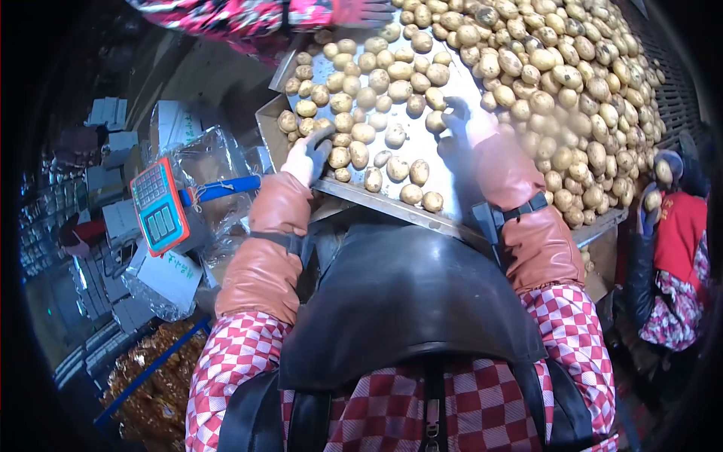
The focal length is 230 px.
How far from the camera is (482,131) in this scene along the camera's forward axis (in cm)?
31.8

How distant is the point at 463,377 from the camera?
0.402 ft

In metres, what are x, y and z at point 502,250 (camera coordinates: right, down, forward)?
(0.204, 0.040, 0.336)

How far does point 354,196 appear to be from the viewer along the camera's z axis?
497 millimetres

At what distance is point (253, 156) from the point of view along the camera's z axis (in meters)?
1.09

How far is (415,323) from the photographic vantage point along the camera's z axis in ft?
0.53

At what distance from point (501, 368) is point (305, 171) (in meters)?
0.41

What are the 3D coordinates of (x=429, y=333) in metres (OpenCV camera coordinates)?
(0.038, 0.077, 0.152)

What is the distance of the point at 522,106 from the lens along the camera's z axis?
363mm

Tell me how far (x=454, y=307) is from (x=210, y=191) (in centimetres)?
81.8

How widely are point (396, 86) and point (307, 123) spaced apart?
220 millimetres

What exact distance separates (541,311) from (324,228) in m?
1.20

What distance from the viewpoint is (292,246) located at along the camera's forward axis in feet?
1.24

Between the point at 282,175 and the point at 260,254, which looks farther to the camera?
the point at 282,175

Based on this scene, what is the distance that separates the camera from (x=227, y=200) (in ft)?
3.29

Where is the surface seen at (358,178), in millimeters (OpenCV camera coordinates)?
(-42, -113, 536)

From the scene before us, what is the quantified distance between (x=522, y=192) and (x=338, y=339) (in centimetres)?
30.5

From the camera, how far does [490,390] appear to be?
107mm

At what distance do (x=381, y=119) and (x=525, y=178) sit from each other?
32.2 centimetres
